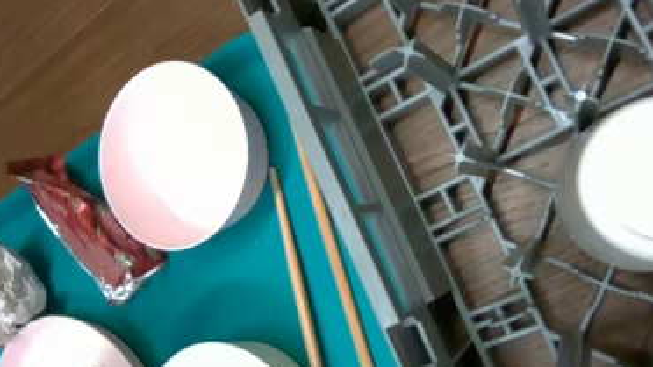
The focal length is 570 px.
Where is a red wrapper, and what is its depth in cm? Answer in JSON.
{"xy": [116, 259], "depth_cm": 39.9}
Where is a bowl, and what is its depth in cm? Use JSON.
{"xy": [181, 144], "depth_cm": 38.7}
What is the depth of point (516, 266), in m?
0.305
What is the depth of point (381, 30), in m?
0.339
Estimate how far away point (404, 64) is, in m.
0.320
